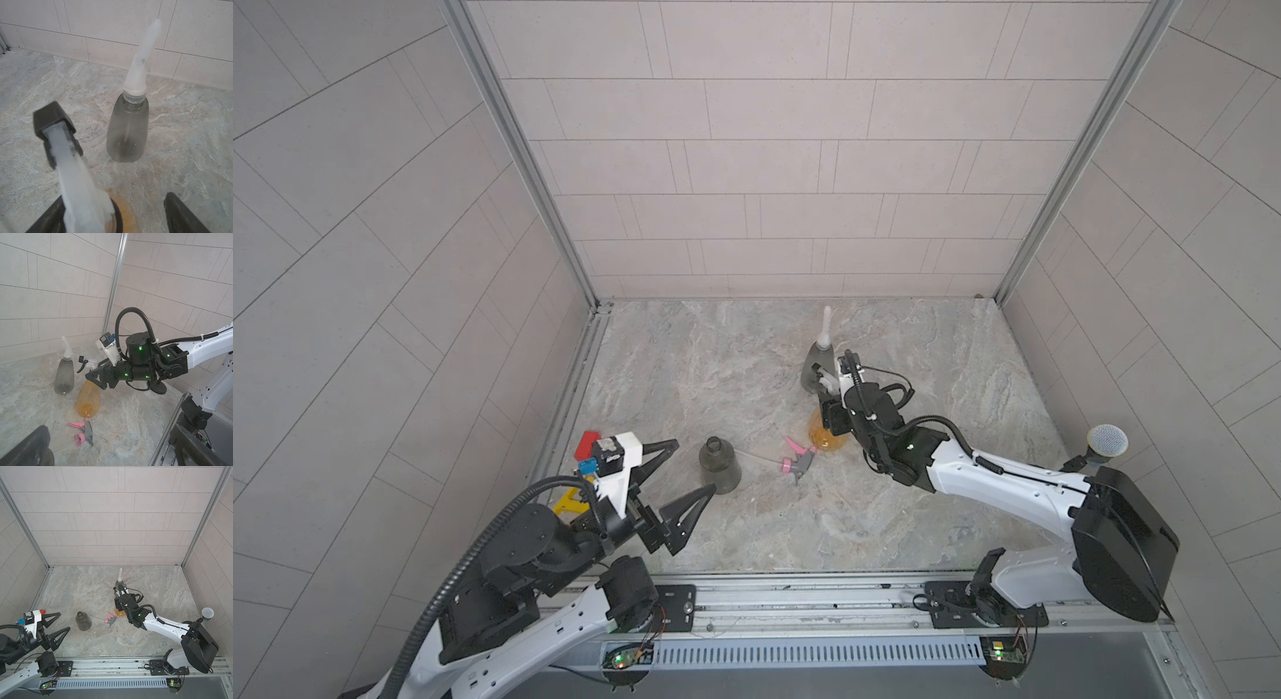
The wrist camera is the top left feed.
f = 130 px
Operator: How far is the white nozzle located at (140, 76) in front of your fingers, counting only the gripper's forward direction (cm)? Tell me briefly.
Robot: Looks like 9.3 cm.
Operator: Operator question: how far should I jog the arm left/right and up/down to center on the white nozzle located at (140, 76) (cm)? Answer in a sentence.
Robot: Shift it 2.5 cm right and 6.6 cm up.
